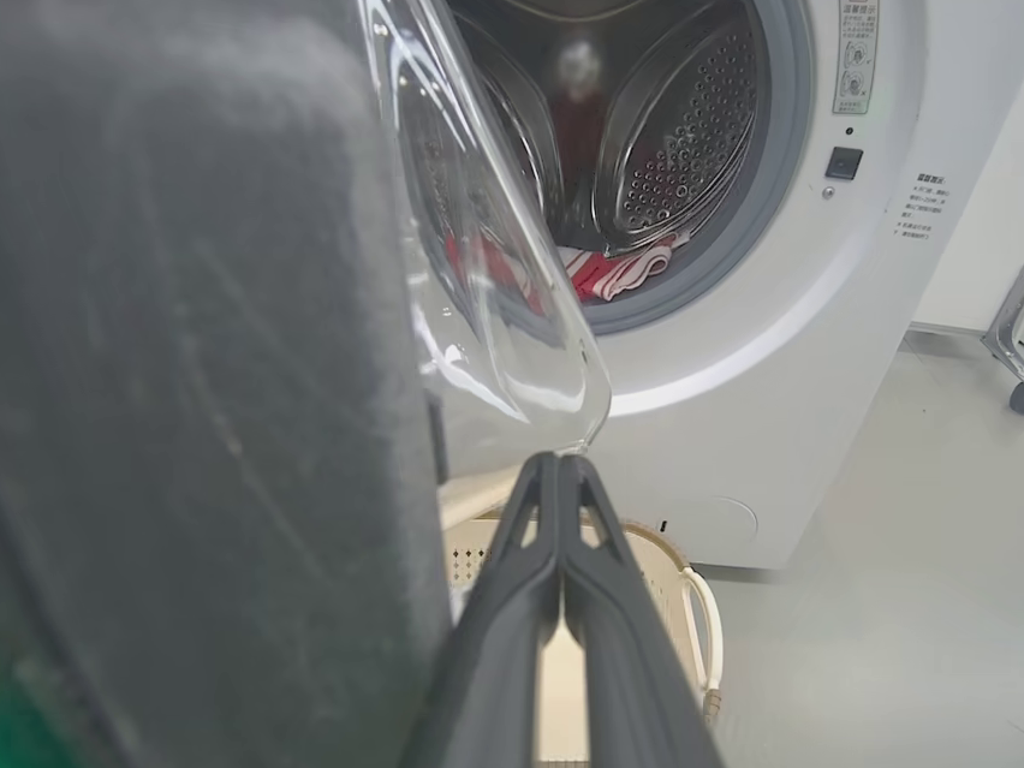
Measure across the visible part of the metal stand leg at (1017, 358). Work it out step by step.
Physical span ~ 24.0 cm
Edge pixels: (1012, 285), (1021, 413)
Apparent span = sqrt((1021 - 1012)**2 + (413 - 285)**2) = 128 px
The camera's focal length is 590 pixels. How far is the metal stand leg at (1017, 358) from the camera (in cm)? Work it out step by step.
Distance from the camera = focal length * physical span / apparent span = 590 * 24.0 / 128 = 110.6 cm
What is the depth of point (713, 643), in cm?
44.7
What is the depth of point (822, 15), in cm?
36.4
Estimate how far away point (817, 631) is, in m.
0.640
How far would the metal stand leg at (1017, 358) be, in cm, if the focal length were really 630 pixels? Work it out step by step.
Distance from the camera = focal length * physical span / apparent span = 630 * 24.0 / 128 = 118.1 cm
